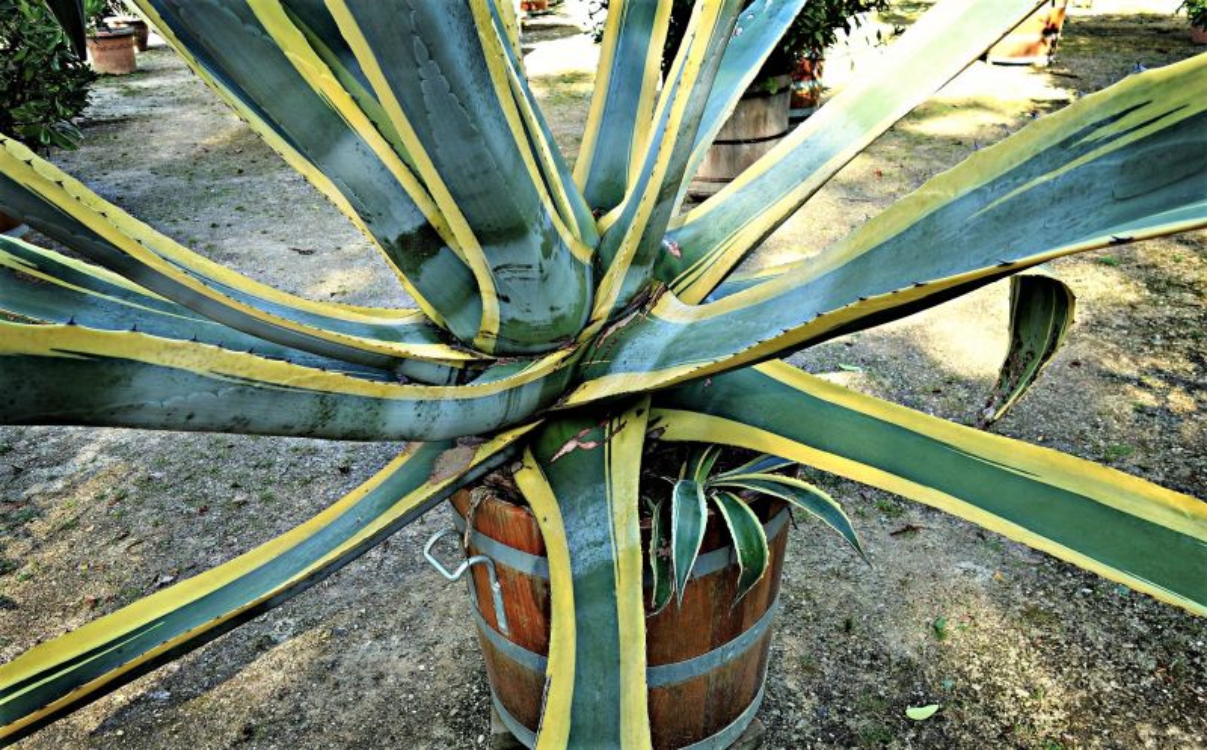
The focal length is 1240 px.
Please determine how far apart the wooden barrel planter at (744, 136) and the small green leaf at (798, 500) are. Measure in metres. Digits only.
3.04
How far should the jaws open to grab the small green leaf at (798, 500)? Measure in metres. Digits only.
0.04
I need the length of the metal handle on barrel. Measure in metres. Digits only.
0.19
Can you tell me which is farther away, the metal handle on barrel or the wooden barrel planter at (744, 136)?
wooden barrel planter
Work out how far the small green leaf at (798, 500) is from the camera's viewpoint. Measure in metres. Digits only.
1.85
